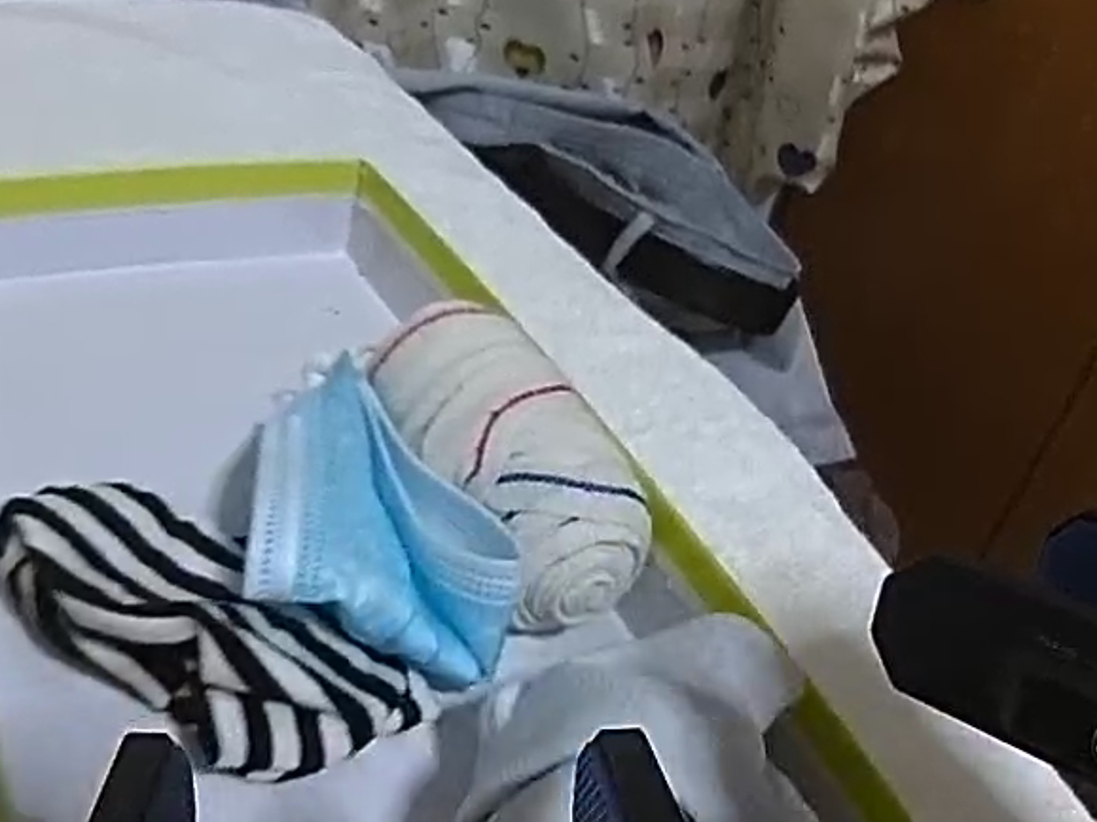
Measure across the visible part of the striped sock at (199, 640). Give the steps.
Real span ~ 8.4 cm
Edge pixels: (8, 502), (353, 752)
Span in pixels = sqrt((353 - 8)**2 + (752 - 502)**2) = 426 px
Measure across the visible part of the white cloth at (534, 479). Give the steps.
Real span ~ 8.2 cm
Edge pixels: (429, 308), (613, 606)
Span in pixels = sqrt((613 - 429)**2 + (606 - 308)**2) = 350 px
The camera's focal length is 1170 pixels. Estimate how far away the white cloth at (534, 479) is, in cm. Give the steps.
Depth = focal length * real span / span in pixels = 1170 * 8.2 / 350 = 27.4 cm
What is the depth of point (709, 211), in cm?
79.2
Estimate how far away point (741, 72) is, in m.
0.99
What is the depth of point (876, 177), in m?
1.00
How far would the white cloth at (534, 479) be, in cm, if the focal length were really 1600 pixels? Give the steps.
Depth = focal length * real span / span in pixels = 1600 * 8.2 / 350 = 37.5 cm
